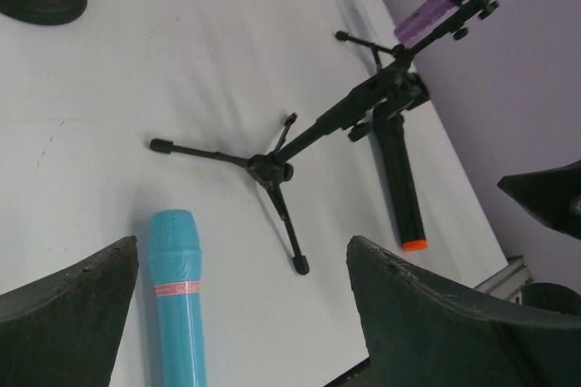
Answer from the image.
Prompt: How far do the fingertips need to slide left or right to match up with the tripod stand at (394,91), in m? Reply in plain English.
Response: The sideways correction needed to align the end effector with the tripod stand at (394,91) is 0.113 m right.

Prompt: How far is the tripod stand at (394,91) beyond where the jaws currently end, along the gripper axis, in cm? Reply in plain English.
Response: Measured along the approach axis, the fingertips are short of the tripod stand at (394,91) by 15.2 cm.

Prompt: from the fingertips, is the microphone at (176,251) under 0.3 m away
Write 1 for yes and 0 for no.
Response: 1

